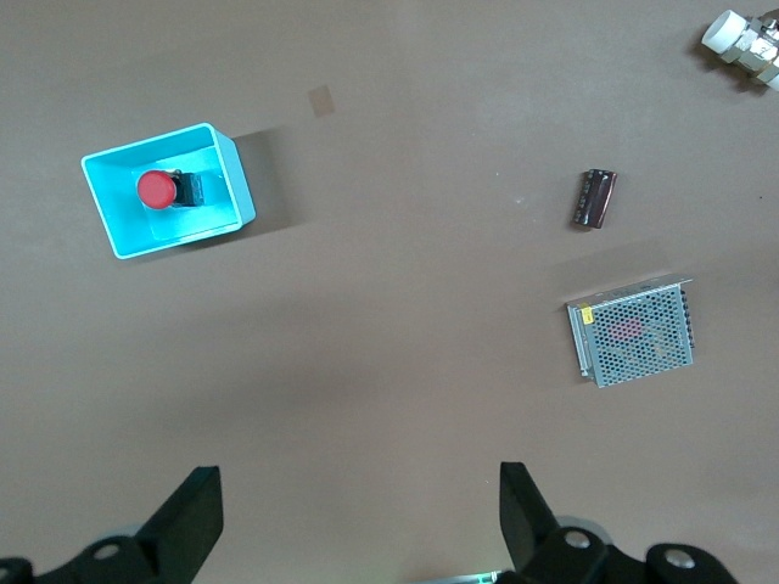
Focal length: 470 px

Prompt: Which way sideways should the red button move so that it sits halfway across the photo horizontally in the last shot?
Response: right

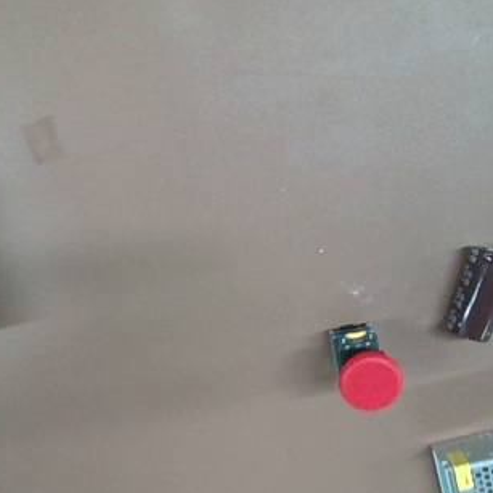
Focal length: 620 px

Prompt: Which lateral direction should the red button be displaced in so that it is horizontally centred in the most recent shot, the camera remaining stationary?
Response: left

